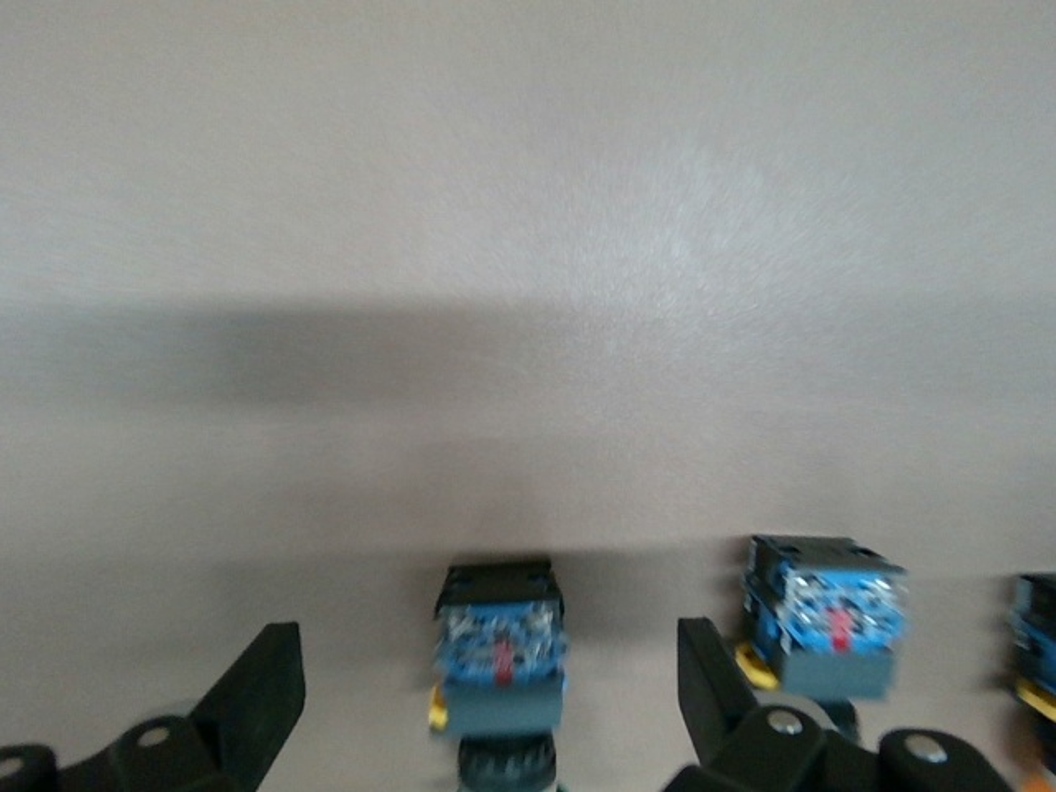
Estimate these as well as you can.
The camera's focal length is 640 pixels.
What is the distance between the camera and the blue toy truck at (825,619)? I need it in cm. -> 17.1
